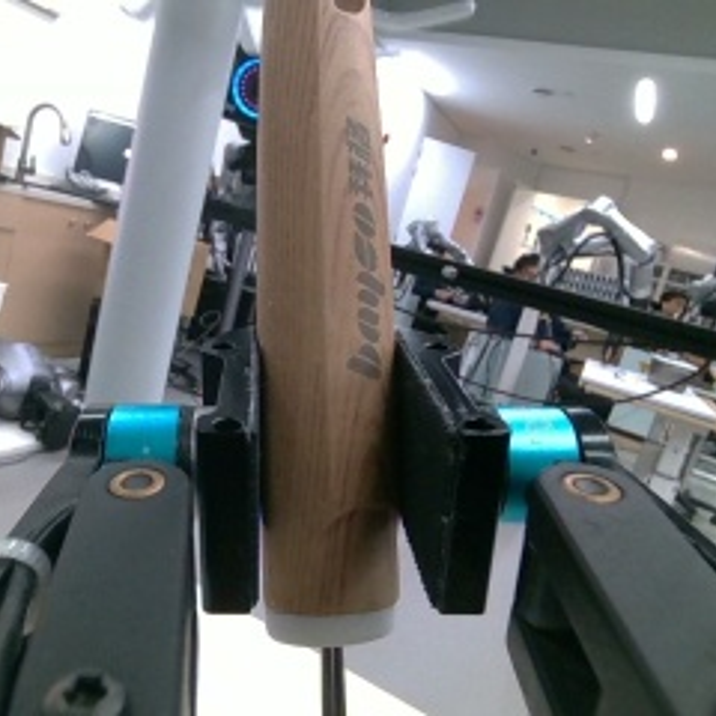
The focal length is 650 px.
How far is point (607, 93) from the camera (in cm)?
499.3
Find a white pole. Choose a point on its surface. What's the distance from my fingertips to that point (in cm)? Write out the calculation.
Where the fingertips would meet: at (318, 400), depth: about 11.4 cm
White pole: at (162, 195), depth: about 16.1 cm
Ahead = object depth - fingertip depth = 16.1 - 11.4 = 4.7 cm
Right of the fingertips: about -3.5 cm
Down from the fingertips: about -4.8 cm
Distance = sqrt(ahead^2 + right^2 + down^2) = sqrt(4.7^2 + (-3.5)^2 + (-4.8)^2) = 7.6 cm
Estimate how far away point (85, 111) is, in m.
3.53
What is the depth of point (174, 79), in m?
0.16
